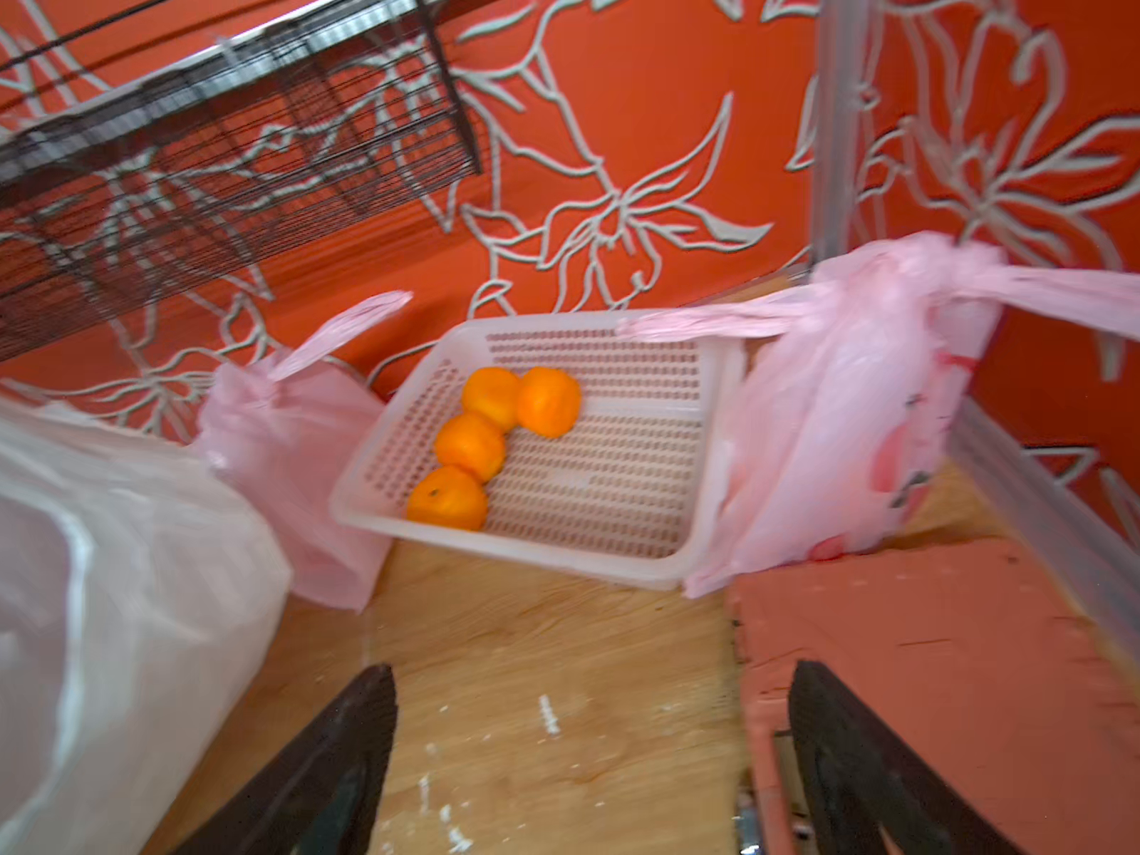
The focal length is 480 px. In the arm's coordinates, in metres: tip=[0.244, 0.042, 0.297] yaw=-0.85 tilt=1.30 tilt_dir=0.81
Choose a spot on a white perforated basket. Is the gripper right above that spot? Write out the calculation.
White perforated basket: pixel (613, 489)
Where the gripper would land: below the image
Offset right in the image ≈ -0.071 m
Offset up in the image ≈ 0.275 m
Image right, in the arm's axes = (cos(yaw), sin(yaw)) = (cos(-0.85), sin(-0.85)) = (0.660, -0.751)
Image up, in the arm's axes = (-sin(yaw), cos(yaw)) = (0.751, 0.660)
Move = offset right × image right + offset up × image up = -0.071 × (0.660, -0.751) + 0.275 × (0.751, 0.660) = (0.160, 0.235) m
New position = tip + move = (0.244, 0.042) + (0.160, 0.235) = (0.404, 0.277) m
Length of the move = √(0.160² + 0.235²) = 0.284 m
Lined up (within 0.02 m)? 0.284 ≥ 0.02, so no
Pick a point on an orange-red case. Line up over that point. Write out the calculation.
Orange-red case: pixel (925, 629)
Where the gripper would land: below the image
Offset right in the image ≈ 0.131 m
Offset up in the image ≈ 0.094 m
Image right, in the arm's axes = (cos(yaw), sin(yaw)) = (cos(-0.85), sin(-0.85)) = (0.660, -0.751)
Image up, in the arm's axes = (-sin(yaw), cos(yaw)) = (0.751, 0.660)
Move = offset right × image right + offset up × image up = 0.131 × (0.660, -0.751) + 0.094 × (0.751, 0.660) = (0.157, -0.036) m
New position = tip + move = (0.244, 0.042) + (0.157, -0.036) = (0.401, 0.006) m
Length of the move = √(0.157² + (-0.036)²) = 0.161 m
Lined up before the move (within 0.02 m)? 0.161 ≥ 0.02, so no
